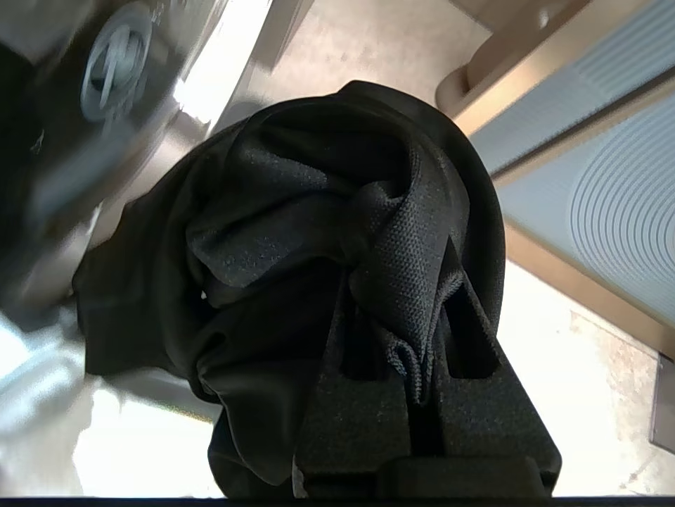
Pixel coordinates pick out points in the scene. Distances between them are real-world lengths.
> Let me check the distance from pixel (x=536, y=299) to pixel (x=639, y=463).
467mm
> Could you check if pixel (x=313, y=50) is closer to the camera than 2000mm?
yes
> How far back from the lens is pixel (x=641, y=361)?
1114mm
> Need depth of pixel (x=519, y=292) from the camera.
1034mm
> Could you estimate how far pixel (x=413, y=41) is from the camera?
1117mm
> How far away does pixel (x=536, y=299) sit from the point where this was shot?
1048mm
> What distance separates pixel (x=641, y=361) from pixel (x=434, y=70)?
916mm
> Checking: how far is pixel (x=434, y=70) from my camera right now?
1118mm
